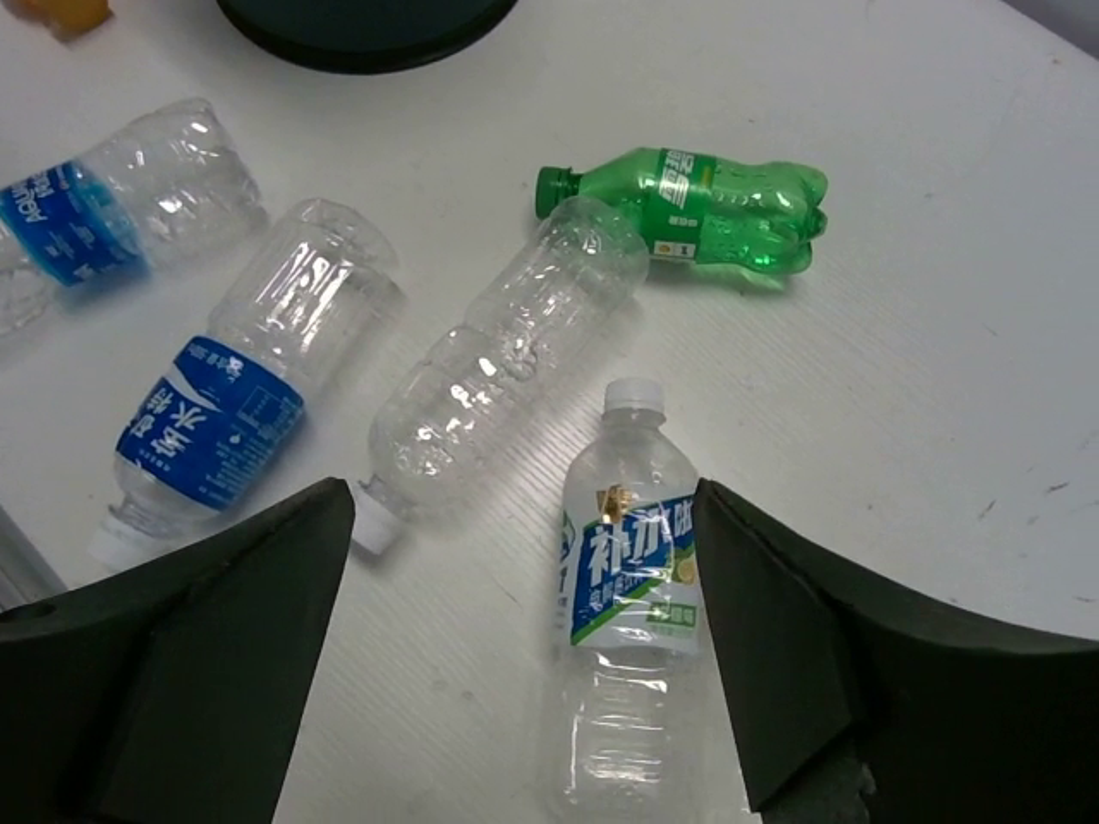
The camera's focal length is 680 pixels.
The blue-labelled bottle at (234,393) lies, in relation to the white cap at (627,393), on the left side of it in the image.
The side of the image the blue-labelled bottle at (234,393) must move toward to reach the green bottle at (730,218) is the right.
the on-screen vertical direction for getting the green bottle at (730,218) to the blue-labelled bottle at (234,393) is down
